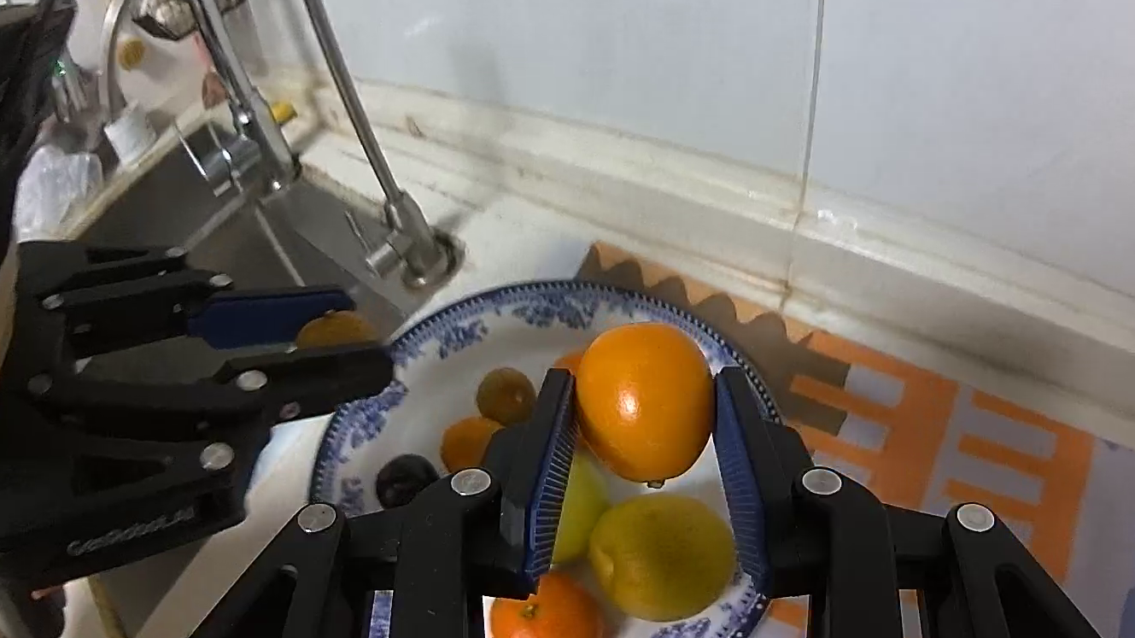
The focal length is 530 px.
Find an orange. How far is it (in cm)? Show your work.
Position in the image: (643, 383)
Edges: (576, 403), (713, 403)
Span in pixels = 713 - 576 = 137 px
Real span ≈ 3.1 cm
Distance from the camera = focal length × real span / span in pixels = 530 × 3.1 / 137 = 12.0 cm
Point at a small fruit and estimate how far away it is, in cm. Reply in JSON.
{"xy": [662, 553], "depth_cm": 14.5}
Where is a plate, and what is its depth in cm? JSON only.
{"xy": [524, 325], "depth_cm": 26.3}
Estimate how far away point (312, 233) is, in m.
0.384
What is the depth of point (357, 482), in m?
0.200
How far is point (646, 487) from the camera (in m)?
0.203
